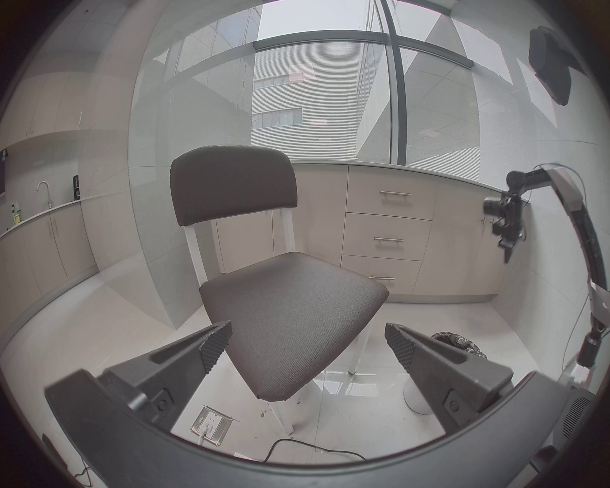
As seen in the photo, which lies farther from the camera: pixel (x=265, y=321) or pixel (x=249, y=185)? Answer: pixel (x=249, y=185)
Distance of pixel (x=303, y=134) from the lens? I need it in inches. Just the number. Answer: 44.1
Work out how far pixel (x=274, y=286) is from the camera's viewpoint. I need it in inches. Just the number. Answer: 15.7
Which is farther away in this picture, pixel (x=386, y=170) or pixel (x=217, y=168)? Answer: pixel (x=386, y=170)
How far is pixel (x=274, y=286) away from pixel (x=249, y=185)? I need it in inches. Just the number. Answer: 11.4
